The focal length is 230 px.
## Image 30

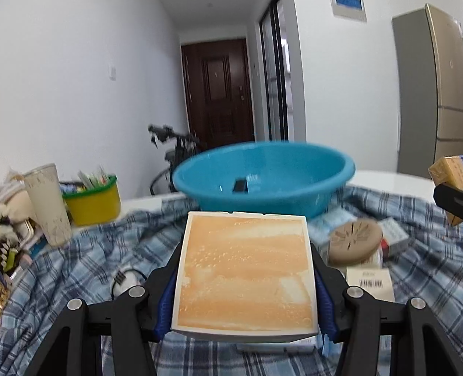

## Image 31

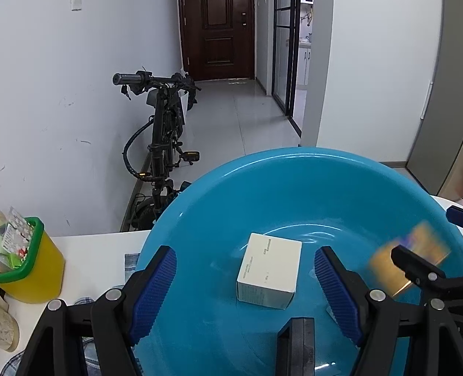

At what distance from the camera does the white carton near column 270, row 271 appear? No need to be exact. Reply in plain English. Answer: In this image, the depth of the white carton near column 270, row 271 is roughly 20 centimeters.
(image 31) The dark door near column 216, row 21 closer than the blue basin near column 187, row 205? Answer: No
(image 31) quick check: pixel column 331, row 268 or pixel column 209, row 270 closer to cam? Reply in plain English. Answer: From the camera's viewpoint, the closer of pixel column 331, row 268 and pixel column 209, row 270 is pixel column 331, row 268.
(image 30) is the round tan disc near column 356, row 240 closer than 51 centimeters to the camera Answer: Yes
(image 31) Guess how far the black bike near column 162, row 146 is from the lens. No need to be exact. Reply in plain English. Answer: Relative to the camera, the black bike near column 162, row 146 sits at a depth of 84 centimeters.
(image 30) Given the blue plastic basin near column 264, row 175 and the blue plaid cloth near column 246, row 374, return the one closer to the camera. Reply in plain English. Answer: Of the blue plastic basin near column 264, row 175 and the blue plaid cloth near column 246, row 374, nearest the camera position is the blue plaid cloth.
